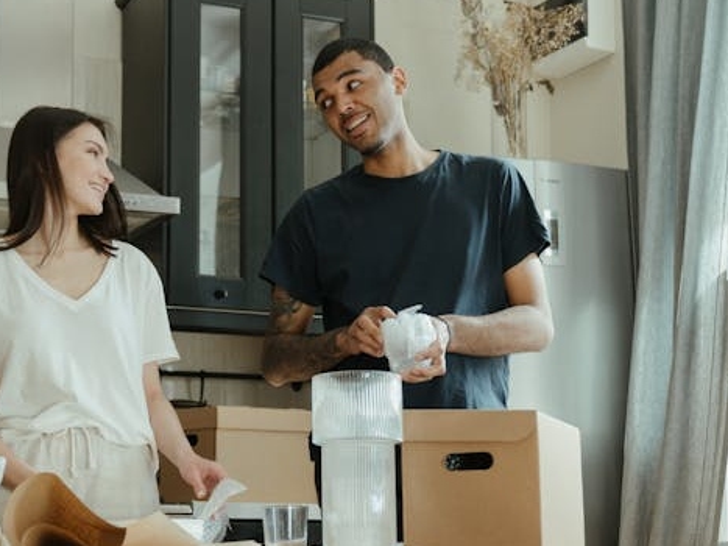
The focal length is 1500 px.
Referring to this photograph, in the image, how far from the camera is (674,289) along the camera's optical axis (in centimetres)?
397

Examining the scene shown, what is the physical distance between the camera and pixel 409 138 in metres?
2.74

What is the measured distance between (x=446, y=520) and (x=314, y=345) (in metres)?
0.69

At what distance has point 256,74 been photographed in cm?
419

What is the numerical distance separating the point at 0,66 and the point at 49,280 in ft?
6.36

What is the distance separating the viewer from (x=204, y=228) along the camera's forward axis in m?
4.08

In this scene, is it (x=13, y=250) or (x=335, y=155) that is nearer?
(x=13, y=250)

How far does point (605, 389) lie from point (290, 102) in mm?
1174

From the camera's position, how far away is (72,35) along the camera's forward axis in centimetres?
420

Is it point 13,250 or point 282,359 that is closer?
point 13,250

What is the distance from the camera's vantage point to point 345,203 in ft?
8.89

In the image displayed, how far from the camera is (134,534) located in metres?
1.20

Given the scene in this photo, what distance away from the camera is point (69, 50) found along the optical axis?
4.15m

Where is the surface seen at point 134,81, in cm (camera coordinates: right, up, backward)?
(-66, 55, -429)

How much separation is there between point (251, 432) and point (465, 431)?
180 centimetres

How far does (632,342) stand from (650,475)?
37 centimetres

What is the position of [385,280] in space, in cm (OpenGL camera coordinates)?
(4, -1, -259)

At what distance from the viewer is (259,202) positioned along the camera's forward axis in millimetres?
4135

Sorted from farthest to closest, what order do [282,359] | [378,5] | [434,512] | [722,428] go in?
[378,5] > [722,428] > [282,359] > [434,512]

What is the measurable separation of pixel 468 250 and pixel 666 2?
68.2 inches

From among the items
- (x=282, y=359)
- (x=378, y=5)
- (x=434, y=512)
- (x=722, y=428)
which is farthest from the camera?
(x=378, y=5)

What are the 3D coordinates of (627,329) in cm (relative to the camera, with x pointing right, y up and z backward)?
(72, -16, -416)

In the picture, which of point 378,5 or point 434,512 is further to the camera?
point 378,5
